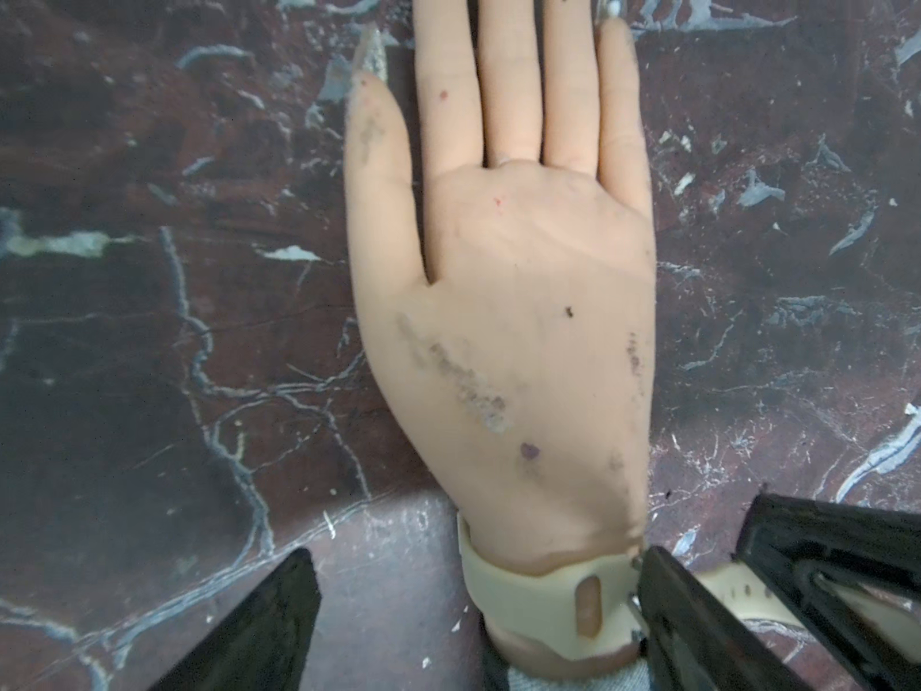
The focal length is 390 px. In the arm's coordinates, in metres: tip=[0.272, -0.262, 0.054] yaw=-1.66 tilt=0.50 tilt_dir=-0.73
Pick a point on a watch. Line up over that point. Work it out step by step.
Watch: at (529, 605)
Where the gripper would land: (466, 546)
Offset right in the image ≈ 0.014 m
Offset up in the image ≈ -0.012 m
Image right, in the arm's axes = (cos(yaw), sin(yaw)) = (cos(-1.66), sin(-1.66)) = (-0.089, -0.996)
Image up, in the arm's axes = (-sin(yaw), cos(yaw)) = (0.996, -0.089)
Move = offset right · image right + offset up · image up = 0.014 · (-0.089, -0.996) + (-0.012) · (0.996, -0.089) = (-0.013, -0.013) m
Goal = tip + move = (0.272, -0.262) + (-0.013, -0.013) = (0.259, -0.275) m
Distance to move = √((-0.013)² + (-0.013)²) = 0.018 m
Lined up before moving (within 0.02 m)? 0.018 < 0.02, so yes
